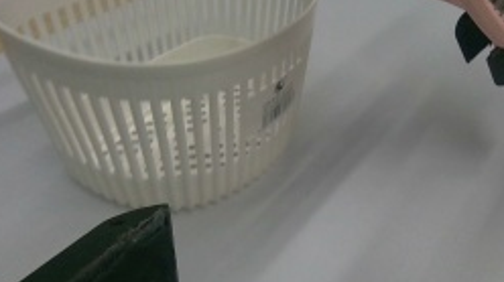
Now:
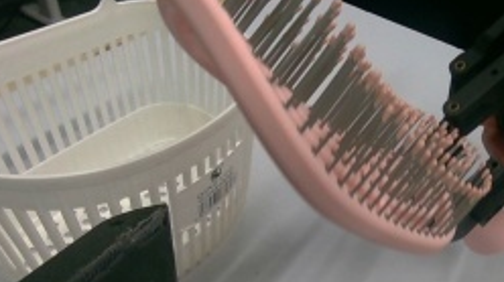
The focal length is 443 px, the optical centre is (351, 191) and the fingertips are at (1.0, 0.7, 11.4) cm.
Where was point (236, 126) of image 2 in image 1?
[299, 42]
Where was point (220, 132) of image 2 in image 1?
[286, 44]
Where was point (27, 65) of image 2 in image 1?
out of view
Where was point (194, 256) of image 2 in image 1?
[252, 171]
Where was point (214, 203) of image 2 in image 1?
[274, 118]
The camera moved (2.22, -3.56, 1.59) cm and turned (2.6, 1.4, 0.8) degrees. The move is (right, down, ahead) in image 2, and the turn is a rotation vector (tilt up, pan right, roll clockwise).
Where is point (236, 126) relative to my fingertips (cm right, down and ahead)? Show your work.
Match in image 1: (299, 42)
Lens distortion: small
Without the rotation = (299, 42) rotated by (-2.6, -1.4, -0.8) degrees = (287, 64)
Shift in y = 64 - 126 = -62 px
Pixels from centre = 64 - 191 = -127 px
Depth = (focal length · move down - pixels from centre · move ahead) / shift = (443 · (-3.56) - (-127) · 1.59) / (-62) = (-1577.08 - (-201.93)) / (-62) = -1375.15 / (-62) = 22.2 cm
Right of the camera = (x - centre x) · depth / focal length = (236 - 351) · 22.2 / 443 = -5.8 cm
Down from the camera = (y - centre y) · depth / focal length = (126 - 191) · 22.2 / 443 = -3.3 cm
Offset = (right, down, depth) - fingertips = (-5.8, -3.3, 22.2) - (1.0, 0.7, 11.4) = (-6.8, -4.0, 10.8) cm
Between the fingers? no
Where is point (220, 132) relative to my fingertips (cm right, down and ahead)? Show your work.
Match in image 1: (286, 44)
Lens distortion: small
Without the rotation = (286, 44) rotated by (-2.6, -1.4, -0.8) degrees = (274, 66)
Shift in y = 66 - 132 = -66 px
Pixels from centre = 66 - 191 = -125 px
Depth = (focal length · move down - pixels from centre · move ahead) / shift = (443 · (-3.56) - (-125) · 1.59) / (-66) = (-1577.08 - (-198.75)) / (-66) = -1378.33 / (-66) = 20.9 cm
Right of the camera = (x - centre x) · depth / focal length = (220 - 351) · 20.9 / 443 = -6.2 cm
Down from the camera = (y - centre y) · depth / focal length = (132 - 191) · 20.9 / 443 = -2.8 cm
Offset = (right, down, depth) - fingertips = (-6.2, -2.8, 20.9) - (1.0, 0.7, 11.4) = (-7.2, -3.5, 9.5) cm
Between the fingers? no
